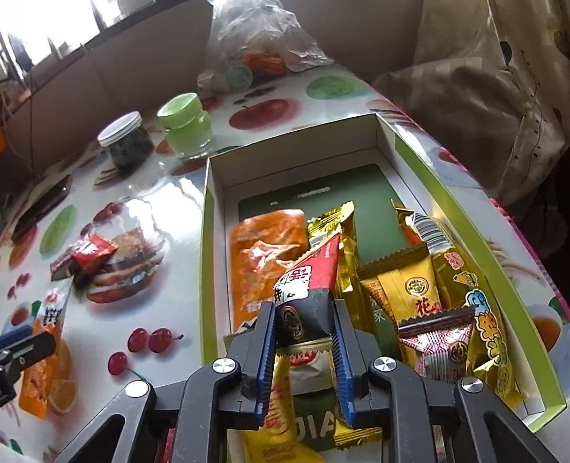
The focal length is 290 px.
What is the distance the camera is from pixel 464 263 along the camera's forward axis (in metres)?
0.126

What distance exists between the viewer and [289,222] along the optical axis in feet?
0.637

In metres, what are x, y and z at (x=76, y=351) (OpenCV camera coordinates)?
(-0.175, 0.098, 0.177)

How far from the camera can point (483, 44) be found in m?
0.385

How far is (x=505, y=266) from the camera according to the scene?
0.457 ft

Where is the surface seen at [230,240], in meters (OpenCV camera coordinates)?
(-0.038, 0.006, 0.202)

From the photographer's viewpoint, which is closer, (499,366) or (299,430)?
(499,366)

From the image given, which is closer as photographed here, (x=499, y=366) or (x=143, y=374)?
(x=499, y=366)

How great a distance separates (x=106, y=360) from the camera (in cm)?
16.8

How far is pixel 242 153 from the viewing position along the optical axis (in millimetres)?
229

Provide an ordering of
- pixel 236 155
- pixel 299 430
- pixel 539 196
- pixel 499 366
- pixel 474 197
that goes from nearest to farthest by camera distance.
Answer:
pixel 499 366
pixel 299 430
pixel 474 197
pixel 236 155
pixel 539 196

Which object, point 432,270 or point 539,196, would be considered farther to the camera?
point 539,196

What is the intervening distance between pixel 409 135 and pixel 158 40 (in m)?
0.531

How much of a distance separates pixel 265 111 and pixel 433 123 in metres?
0.330

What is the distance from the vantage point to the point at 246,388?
7.3cm

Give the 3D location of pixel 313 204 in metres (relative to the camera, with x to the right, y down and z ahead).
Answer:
(0.021, -0.020, 0.213)

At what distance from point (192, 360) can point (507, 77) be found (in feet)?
2.018

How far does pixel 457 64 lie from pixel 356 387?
567 mm

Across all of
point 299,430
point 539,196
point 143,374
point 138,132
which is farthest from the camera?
point 539,196

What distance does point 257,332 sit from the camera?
0.098 meters

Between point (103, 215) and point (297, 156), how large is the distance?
23.6 cm

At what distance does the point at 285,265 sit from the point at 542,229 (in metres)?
0.614

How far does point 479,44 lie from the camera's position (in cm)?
39.3
